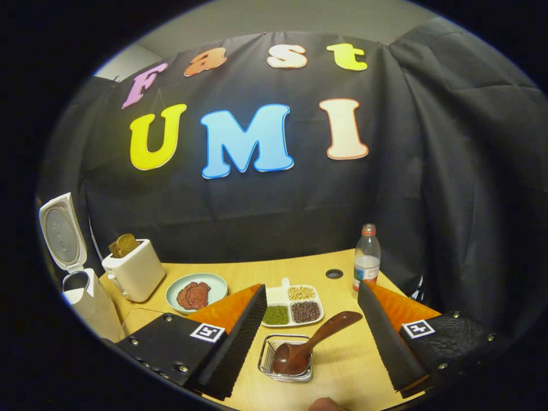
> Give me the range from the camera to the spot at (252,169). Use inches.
roughly 25.9 inches
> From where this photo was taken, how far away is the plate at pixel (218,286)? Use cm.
roughly 48.1 centimeters
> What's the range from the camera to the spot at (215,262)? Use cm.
roughly 71.6 centimeters
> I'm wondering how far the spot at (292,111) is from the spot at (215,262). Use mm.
roughly 751 millimeters
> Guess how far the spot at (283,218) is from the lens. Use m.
roughly 0.682 meters
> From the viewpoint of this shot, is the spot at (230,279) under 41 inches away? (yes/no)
yes
